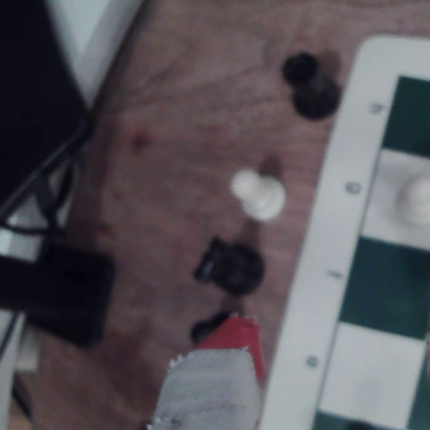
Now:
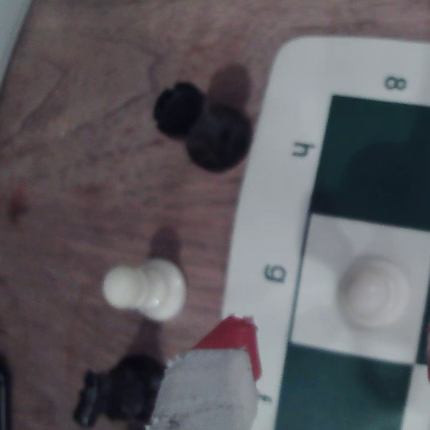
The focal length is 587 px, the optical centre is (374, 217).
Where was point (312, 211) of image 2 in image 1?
[382, 148]
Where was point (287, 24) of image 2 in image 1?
[368, 27]
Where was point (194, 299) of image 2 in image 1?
[291, 205]
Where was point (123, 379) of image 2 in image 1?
[235, 252]
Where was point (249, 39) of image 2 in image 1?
[340, 35]
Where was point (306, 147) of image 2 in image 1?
[379, 108]
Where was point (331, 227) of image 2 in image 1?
[394, 159]
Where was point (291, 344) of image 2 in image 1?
[361, 237]
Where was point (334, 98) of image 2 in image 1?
[400, 77]
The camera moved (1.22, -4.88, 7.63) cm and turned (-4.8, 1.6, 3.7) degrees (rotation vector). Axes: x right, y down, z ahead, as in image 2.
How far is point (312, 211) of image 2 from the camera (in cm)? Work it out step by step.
Same point in image 1: (382, 148)
Lens distortion: small
Without the rotation = (382, 148) rotated by (4.8, -1.6, -3.7) degrees = (359, 98)
Shift in y = 98 − 211 = -113 px
Pixels from centre = 98 − 217 = -119 px
Depth = (focal length × move down − pixels from centre × move ahead) ÷ shift = (587 × (-4.88) − (-119) × 7.63) ÷ (-113) = (-2864.56 − (-907.97)) ÷ (-113) = -1956.59 ÷ (-113) = 17.3 cm
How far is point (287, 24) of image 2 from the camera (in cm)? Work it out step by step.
Same point in image 1: (368, 27)
Lens distortion: too large to triangulate
Depth ≈ 18.4 cm
